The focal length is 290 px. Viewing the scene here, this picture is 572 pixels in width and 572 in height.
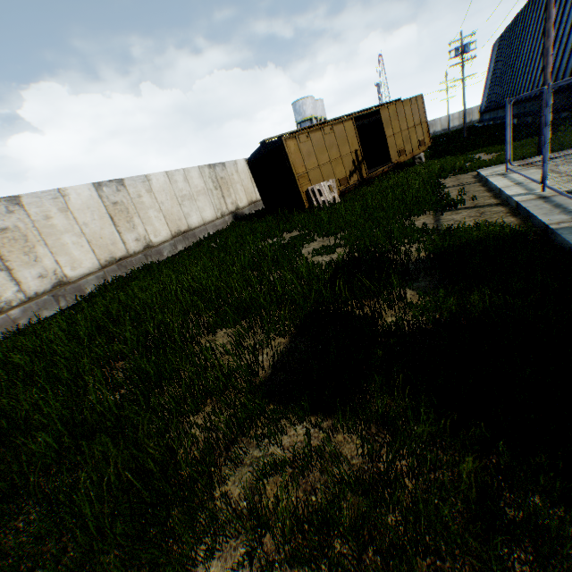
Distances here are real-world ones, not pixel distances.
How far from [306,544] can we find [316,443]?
738 mm

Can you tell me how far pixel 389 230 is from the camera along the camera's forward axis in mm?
7457

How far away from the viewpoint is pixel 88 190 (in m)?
10.4

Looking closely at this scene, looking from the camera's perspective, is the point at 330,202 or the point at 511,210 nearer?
the point at 511,210

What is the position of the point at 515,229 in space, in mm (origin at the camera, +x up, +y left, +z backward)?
(1013, -4092, -5105)

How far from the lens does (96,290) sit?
31.4 feet

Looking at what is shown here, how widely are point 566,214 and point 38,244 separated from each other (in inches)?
525

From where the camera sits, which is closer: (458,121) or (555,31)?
(555,31)

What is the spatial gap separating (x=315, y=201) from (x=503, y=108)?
37766mm

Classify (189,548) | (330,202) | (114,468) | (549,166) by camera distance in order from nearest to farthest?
(189,548) < (114,468) < (549,166) < (330,202)

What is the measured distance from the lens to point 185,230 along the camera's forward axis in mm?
14320

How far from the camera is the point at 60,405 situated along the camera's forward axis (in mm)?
3598

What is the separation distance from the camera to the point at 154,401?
3461 mm

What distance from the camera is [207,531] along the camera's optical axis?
6.34 feet

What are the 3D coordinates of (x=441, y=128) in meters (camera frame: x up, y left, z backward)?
(37.26, -36.63, -67.56)

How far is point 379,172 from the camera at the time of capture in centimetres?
1672

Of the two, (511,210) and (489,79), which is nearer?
(511,210)

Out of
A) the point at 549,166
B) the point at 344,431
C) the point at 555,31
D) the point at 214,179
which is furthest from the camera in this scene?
the point at 555,31

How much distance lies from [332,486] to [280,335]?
2496 mm

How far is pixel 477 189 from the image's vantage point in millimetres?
9359

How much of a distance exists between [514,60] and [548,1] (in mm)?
33586

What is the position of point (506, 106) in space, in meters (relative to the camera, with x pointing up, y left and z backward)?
(5.60, -6.89, -8.95)

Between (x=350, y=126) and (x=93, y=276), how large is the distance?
13973mm
